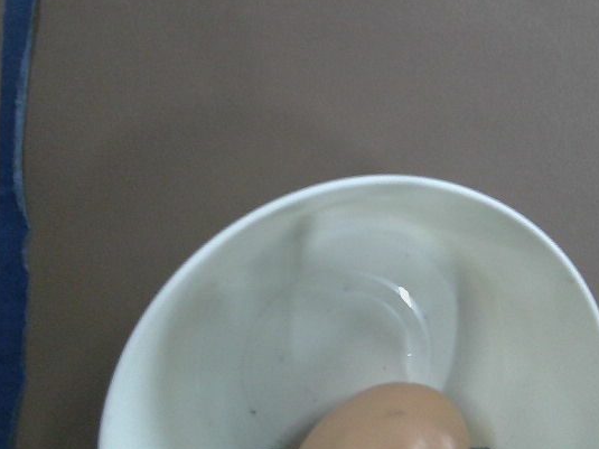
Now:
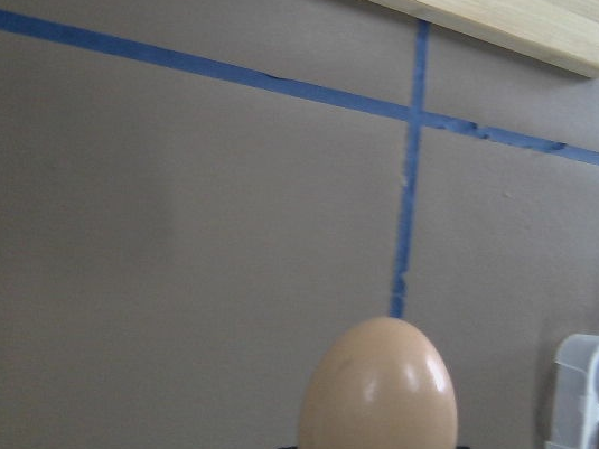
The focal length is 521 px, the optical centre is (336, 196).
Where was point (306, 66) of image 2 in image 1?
out of view
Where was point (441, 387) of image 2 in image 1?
moved
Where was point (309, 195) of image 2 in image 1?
out of view
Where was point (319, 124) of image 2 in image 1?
out of view
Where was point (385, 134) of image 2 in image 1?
out of view
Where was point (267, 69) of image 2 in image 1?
out of view
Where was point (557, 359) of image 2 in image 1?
out of view
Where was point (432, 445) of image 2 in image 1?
out of view
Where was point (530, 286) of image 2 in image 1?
out of view
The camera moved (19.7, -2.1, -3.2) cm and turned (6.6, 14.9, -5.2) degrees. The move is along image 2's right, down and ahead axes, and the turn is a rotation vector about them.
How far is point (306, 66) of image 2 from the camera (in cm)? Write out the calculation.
Match in image 1: out of view, so can't triangulate
Depth by eye ≈ 31.2 cm
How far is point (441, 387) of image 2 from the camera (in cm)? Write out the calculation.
Match in image 1: it moved, so can't triangulate
Depth by eye ≈ 16.0 cm
